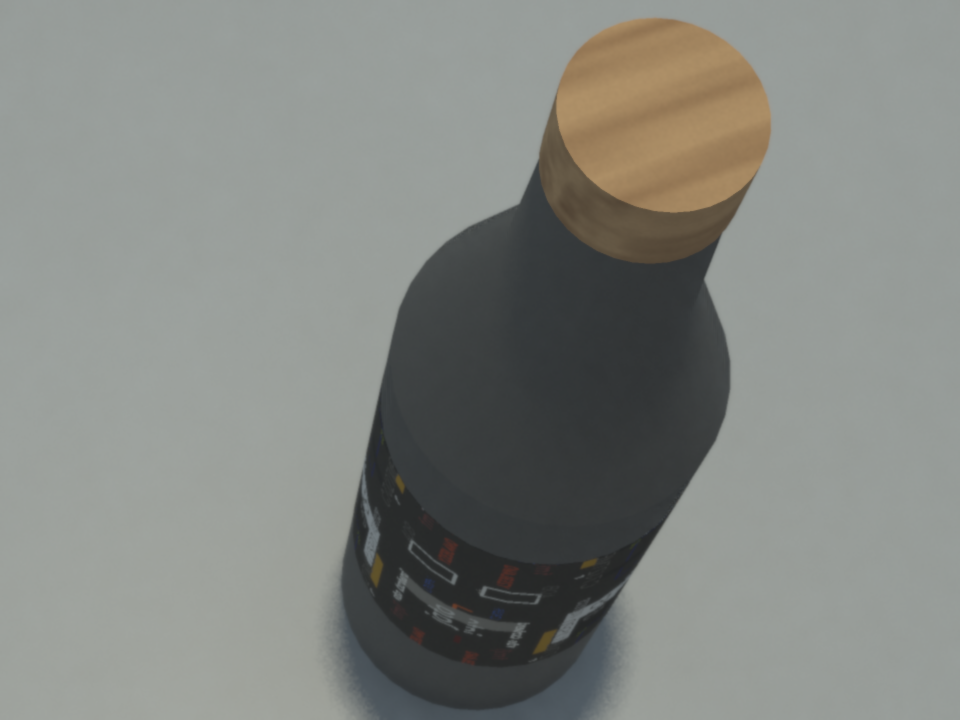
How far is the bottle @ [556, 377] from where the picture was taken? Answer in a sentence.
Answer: I'd estimate 363 mm.
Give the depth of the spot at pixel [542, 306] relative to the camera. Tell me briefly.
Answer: Estimated at 351 mm.
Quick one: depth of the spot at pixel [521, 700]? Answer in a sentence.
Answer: Its depth is about 519 mm.
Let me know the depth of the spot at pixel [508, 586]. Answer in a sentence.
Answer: That's 426 mm.
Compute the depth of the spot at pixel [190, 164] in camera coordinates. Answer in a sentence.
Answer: I'd estimate 560 mm.
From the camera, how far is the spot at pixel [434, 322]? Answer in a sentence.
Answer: The camera is 384 mm from the spot at pixel [434, 322].
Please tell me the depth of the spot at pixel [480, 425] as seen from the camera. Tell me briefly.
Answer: 379 mm.
